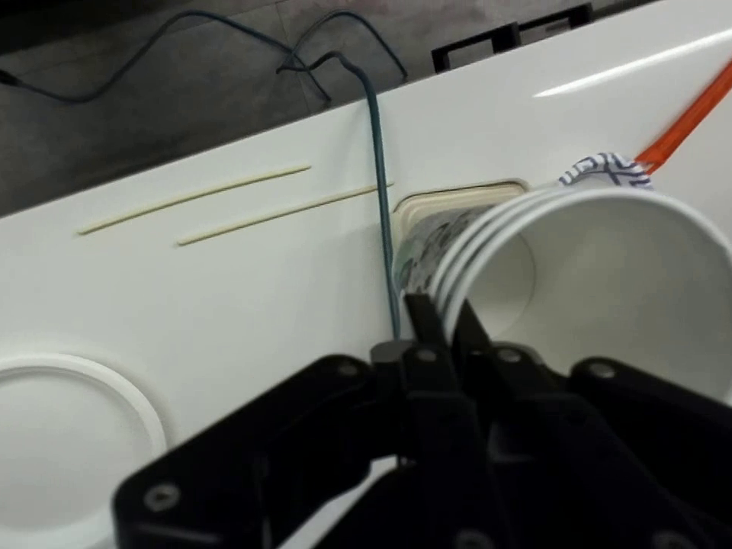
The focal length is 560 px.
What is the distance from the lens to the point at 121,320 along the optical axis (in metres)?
0.51

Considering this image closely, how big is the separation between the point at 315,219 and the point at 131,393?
24.2 cm

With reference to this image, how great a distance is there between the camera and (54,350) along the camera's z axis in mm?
501

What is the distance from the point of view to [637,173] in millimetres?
638

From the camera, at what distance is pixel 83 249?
1.603ft

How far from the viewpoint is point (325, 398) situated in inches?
4.32

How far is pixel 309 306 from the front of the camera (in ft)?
1.88

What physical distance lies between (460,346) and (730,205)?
2.408 ft

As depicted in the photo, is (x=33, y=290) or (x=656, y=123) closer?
(x=33, y=290)

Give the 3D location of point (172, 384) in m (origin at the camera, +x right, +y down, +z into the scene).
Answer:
(-0.193, 0.110, 0.546)

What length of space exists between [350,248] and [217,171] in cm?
15.2

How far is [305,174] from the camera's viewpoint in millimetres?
537

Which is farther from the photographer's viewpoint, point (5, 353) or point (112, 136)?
point (112, 136)

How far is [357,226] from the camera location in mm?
567

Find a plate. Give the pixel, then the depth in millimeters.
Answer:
[30,450], 514 millimeters

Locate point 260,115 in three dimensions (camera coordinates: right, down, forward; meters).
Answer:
(-0.253, -0.380, 1.323)

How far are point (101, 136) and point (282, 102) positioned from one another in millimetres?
423

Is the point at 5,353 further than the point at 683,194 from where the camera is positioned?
No
